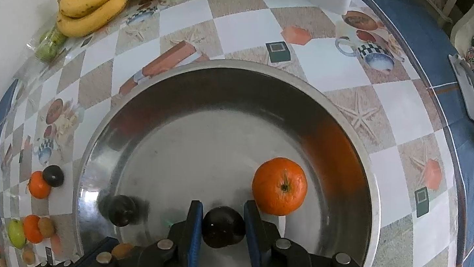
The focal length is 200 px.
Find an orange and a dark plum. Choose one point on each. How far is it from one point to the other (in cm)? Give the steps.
Orange: at (279, 186), depth ≈ 11.6 cm
Dark plum: at (222, 226), depth ≈ 11.1 cm
Gap across the image ≈ 4.1 cm
Depth gap = 11.6 − 11.1 = 0.5 cm
Straight-line distance = √(gap across the image² + depth gap²) = √(4.1² + 0.5²) = 4.1 cm
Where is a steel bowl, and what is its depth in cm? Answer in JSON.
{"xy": [97, 139], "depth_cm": 14.9}
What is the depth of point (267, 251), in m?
0.077
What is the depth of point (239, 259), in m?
0.137
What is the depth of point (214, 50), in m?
0.181
